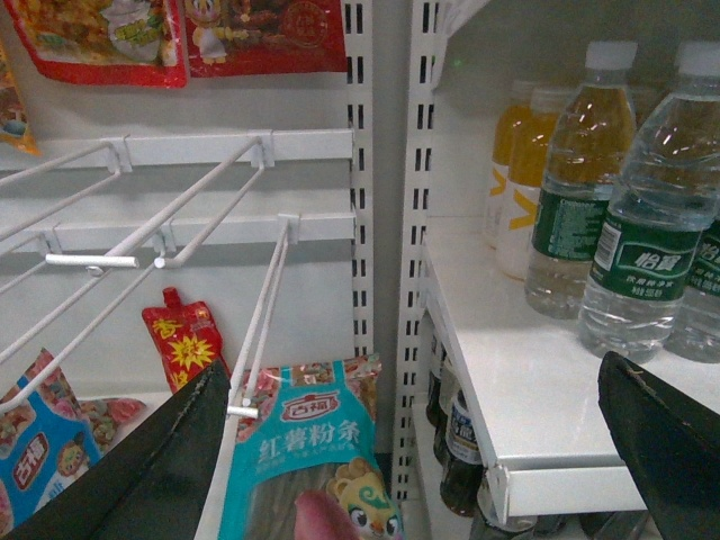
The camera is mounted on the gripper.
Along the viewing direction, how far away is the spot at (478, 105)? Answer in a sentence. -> In this image, the depth of the spot at (478, 105) is roughly 20.1 inches.
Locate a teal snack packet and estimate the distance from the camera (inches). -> (297, 451), 21.2 inches
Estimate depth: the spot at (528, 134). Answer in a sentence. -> The depth at the spot at (528, 134) is 16.4 inches.
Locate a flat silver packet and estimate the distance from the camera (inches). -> I can't spot any flat silver packet.
